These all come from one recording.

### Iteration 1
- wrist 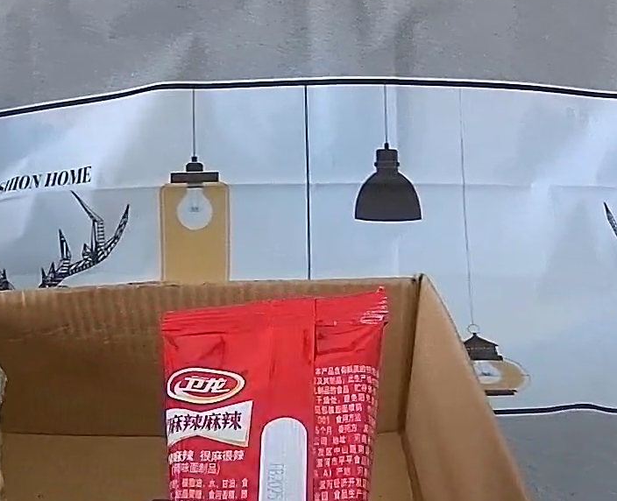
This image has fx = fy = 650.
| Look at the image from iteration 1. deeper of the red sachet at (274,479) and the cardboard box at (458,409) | the cardboard box |
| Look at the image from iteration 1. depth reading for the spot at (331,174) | 22.5 inches |

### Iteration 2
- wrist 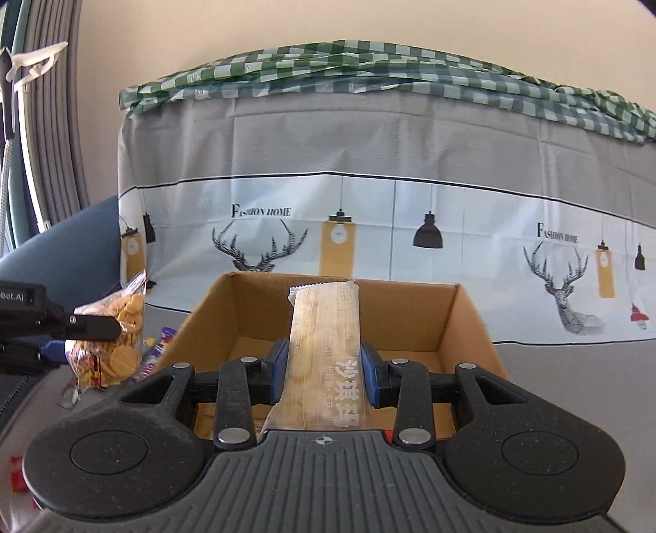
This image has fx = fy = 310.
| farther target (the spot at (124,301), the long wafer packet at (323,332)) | the spot at (124,301) |
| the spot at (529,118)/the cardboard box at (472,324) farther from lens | the spot at (529,118) |
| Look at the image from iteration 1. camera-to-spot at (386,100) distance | 22.2 inches |
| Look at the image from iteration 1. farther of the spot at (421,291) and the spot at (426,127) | the spot at (426,127) |
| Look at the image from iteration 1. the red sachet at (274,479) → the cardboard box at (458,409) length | 6.5 inches |
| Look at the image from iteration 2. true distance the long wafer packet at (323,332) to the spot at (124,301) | 6.2 inches |
